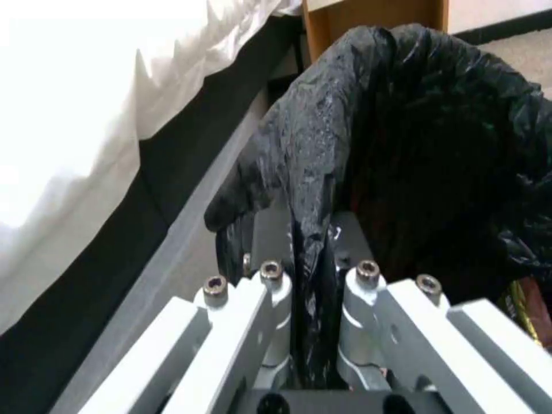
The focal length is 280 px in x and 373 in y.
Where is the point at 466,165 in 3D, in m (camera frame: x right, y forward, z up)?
(0.137, 0.200, 0.022)

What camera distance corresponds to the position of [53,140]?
0.751ft

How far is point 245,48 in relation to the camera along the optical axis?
0.676m

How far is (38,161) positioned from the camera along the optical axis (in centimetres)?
21.9

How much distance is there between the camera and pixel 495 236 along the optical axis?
0.213 metres

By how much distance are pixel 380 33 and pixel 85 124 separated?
0.814ft

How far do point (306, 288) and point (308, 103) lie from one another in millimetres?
63

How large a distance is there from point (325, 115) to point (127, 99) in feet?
0.803

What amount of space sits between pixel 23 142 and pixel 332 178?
0.782 ft

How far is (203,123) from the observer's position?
0.522 meters

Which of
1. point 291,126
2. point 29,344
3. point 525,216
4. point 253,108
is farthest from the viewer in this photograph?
point 253,108

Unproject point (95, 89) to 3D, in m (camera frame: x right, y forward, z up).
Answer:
(-0.166, 0.258, 0.081)

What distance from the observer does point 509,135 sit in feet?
0.617

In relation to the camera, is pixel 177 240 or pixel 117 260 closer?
pixel 117 260

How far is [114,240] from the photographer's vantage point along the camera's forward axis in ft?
1.133

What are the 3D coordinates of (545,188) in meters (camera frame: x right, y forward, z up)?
(0.184, 0.189, 0.009)

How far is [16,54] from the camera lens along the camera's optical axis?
213mm

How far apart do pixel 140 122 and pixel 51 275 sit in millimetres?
155

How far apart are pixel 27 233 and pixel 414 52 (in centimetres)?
28.5

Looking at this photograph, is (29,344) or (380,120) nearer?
(380,120)

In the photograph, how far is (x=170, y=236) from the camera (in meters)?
0.439

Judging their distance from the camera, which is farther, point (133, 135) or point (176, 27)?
point (176, 27)

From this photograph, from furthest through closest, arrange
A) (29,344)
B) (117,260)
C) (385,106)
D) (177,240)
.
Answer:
(177,240) > (117,260) > (29,344) > (385,106)
